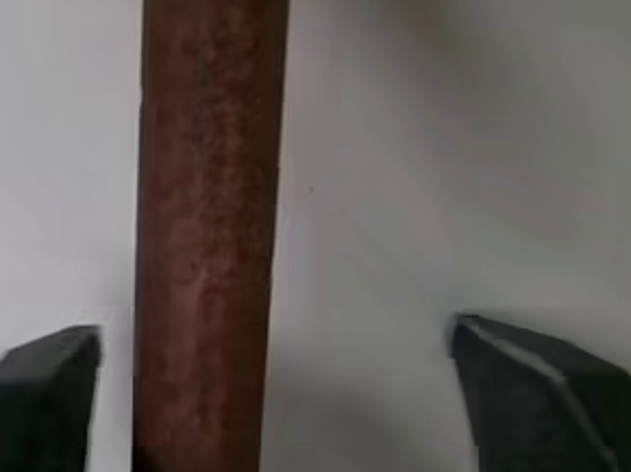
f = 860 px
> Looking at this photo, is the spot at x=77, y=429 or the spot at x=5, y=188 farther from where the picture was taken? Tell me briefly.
The spot at x=5, y=188 is further away.
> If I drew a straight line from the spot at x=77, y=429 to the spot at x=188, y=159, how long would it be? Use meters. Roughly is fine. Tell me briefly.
They're about 0.03m apart.
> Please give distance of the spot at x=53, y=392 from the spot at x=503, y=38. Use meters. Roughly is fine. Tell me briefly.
Close to 0.07m.
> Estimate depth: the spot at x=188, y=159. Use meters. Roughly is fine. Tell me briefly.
About 0.07m.
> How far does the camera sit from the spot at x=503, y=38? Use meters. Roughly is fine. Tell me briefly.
Depth: 0.11m.
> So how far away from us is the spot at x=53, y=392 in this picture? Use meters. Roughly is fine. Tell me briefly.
Its depth is about 0.08m.
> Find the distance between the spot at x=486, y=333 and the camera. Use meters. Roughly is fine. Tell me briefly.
Close to 0.10m.
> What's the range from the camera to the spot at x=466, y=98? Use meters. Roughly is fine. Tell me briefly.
Maybe 0.11m.
